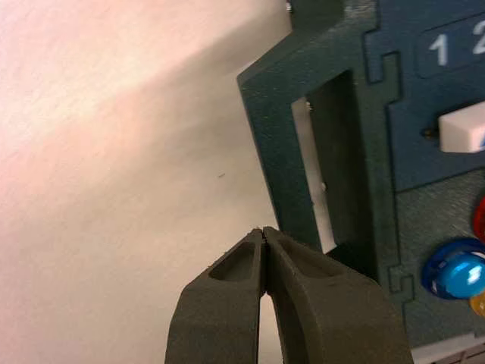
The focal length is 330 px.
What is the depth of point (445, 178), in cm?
13.3
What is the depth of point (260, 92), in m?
0.119
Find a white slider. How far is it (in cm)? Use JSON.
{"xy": [478, 125], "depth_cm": 11.2}
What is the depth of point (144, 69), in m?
0.184
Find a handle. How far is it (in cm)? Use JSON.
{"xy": [293, 152], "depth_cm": 13.0}
